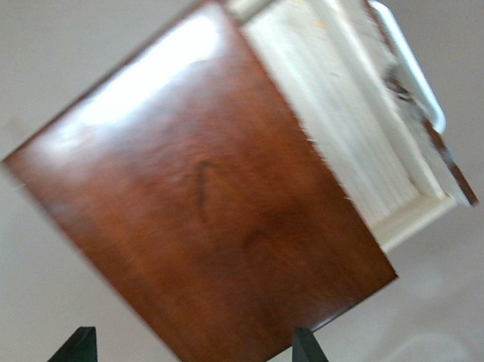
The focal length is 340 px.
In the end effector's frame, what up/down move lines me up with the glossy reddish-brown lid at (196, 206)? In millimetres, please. up: 51 millimetres
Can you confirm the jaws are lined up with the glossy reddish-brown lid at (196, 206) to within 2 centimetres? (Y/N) N
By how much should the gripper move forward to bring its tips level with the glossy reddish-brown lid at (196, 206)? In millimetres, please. 173 millimetres
